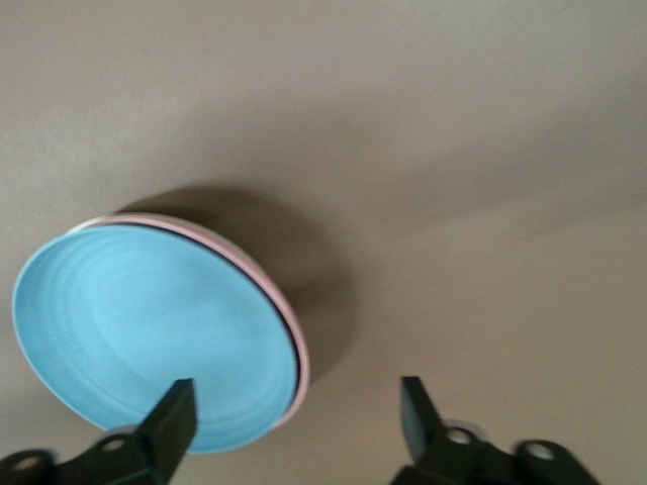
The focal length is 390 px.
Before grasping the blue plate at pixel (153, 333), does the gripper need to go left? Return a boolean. true
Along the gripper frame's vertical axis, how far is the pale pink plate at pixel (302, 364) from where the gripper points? It's 29 mm down in the gripper's frame.
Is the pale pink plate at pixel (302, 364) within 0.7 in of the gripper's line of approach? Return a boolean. false
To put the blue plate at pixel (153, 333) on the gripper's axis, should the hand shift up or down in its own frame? Shift down.
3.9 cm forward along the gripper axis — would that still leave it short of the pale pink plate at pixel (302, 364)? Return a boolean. true
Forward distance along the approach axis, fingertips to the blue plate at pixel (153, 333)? The blue plate at pixel (153, 333): 138 mm.
